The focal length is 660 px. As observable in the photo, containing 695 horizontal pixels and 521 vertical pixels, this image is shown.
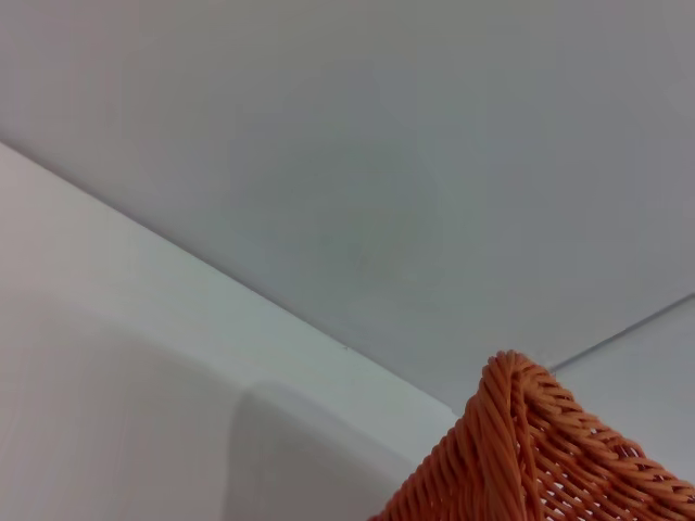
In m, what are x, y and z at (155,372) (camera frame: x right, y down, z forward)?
(-0.076, 0.046, 0.276)

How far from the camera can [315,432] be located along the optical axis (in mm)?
335

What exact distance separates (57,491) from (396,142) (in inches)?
7.57

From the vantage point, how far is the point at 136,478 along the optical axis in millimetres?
240

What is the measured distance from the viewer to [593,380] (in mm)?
449

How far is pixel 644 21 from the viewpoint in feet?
0.893

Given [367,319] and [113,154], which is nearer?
[113,154]

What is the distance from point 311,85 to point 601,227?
0.579 ft

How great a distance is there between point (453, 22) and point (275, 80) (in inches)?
2.94

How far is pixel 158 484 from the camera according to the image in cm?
24.5

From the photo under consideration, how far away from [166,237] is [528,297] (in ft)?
0.672

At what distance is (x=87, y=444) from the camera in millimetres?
233

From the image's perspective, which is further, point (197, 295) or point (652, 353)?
point (652, 353)

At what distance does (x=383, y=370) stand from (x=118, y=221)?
19.1 centimetres

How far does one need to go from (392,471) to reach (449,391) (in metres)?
0.091

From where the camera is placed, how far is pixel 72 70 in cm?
26.0

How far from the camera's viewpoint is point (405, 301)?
374mm

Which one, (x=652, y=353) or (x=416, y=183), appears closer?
(x=416, y=183)

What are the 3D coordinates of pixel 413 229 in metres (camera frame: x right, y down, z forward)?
(0.037, -0.017, 0.336)

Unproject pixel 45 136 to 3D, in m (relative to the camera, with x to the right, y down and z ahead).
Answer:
(-0.124, -0.053, 0.280)

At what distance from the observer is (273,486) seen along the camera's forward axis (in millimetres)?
290
